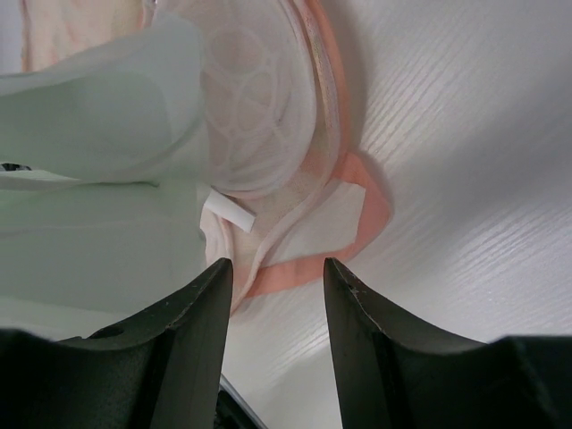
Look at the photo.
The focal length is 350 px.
Input: If I drew a straight line from the spot at pixel (210, 406) to the spot at pixel (273, 58), how long would it be (centimetres)? Reply in plain English.
Output: Best guess: 18.5 centimeters.
Input: If I drew a straight line from the spot at pixel (285, 196) to the spot at pixel (192, 297), how long would it be (centimetres)? Reply in plain English.
Output: Best guess: 15.1 centimeters.
Input: If I drew a straight line from the spot at pixel (533, 88) to the spot at pixel (319, 226), how long would it be (centimetres)? Reply in plain English.
Output: Best guess: 14.1 centimeters.
Input: Is the gap between the camera and the spot at pixel (533, 88) smaller than 40 centimeters?
Output: Yes.
Input: What's the z-distance of the spot at pixel (319, 226) from the camera (centimetres)? Reply in plain English.
Output: Around 24.5 centimeters.
Input: the spot at pixel (285, 196) or the spot at pixel (192, 297) nearer to camera
Reply in plain English.
Output: The spot at pixel (192, 297) is nearer.
Input: Depth order question: does the spot at pixel (210, 406) come after the spot at pixel (273, 58) going away from the camera?
Output: No.
Input: How far off is the spot at pixel (356, 93) from whoever took this picture (centimetres)? Reply in plain English.
Output: Around 19.9 centimeters.
